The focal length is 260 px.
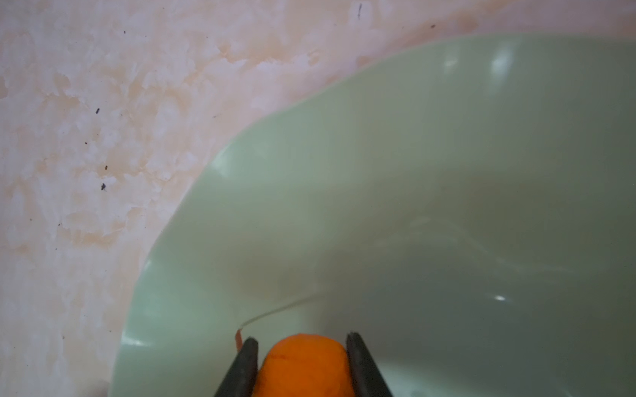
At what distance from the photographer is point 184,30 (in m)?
0.18

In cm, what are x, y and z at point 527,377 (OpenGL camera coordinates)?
(7.5, -6.1, -9.7)

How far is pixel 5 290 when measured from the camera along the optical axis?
0.701 feet

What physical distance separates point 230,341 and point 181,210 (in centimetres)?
8.3

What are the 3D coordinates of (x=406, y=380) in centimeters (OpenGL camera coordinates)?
(3.7, -7.2, -10.9)

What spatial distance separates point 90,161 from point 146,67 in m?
0.09

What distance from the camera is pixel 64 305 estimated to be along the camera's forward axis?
188mm

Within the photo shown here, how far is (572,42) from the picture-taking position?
0.11 metres

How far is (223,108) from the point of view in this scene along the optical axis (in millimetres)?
160

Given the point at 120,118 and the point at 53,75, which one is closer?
the point at 120,118

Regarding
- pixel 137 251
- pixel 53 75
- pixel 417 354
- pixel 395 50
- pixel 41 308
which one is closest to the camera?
pixel 417 354

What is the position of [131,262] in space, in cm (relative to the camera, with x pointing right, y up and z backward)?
(-13.3, -4.3, -17.1)

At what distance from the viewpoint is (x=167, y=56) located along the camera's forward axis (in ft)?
0.59

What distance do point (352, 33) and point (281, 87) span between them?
46mm

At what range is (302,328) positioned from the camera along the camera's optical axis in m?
0.12

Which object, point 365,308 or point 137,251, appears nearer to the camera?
point 365,308

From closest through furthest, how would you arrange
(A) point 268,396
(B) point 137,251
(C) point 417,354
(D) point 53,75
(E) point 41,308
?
(A) point 268,396 → (C) point 417,354 → (B) point 137,251 → (E) point 41,308 → (D) point 53,75

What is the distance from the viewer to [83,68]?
0.679ft

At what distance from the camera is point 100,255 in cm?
18.1

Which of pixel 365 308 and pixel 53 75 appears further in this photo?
pixel 53 75

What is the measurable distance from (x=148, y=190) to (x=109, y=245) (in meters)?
0.05

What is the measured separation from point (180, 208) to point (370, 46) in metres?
0.14

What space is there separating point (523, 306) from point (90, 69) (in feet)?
1.05
